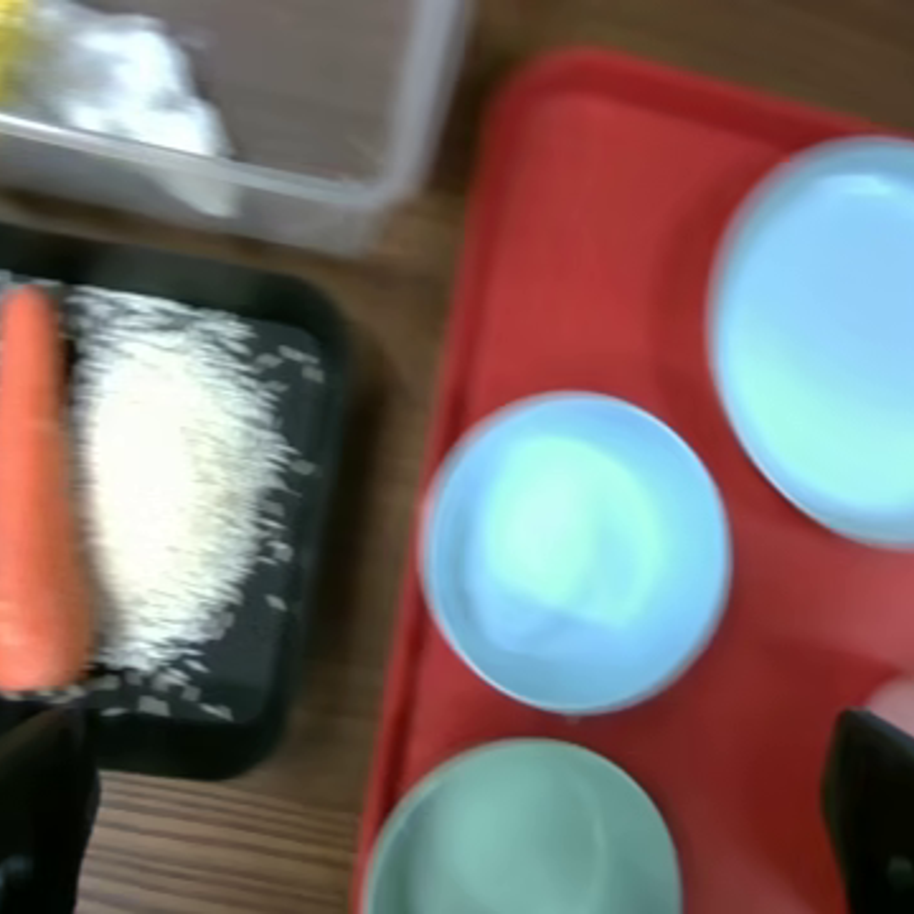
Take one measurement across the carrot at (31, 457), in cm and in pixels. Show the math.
Real span ≈ 14.8 cm
Edge pixels: (31, 288), (31, 689)
Span in the image = 689 − 288 = 401 px
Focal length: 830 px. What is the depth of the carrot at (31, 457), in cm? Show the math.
Depth = focal length × real span ÷ span in the image = 830 × 14.8 ÷ 401 = 30.6 cm
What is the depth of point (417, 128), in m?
0.26
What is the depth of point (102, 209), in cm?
33.4
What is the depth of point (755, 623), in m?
0.37
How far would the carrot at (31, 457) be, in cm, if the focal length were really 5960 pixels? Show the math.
Depth = focal length × real span ÷ span in the image = 5960 × 14.8 ÷ 401 = 220.0 cm
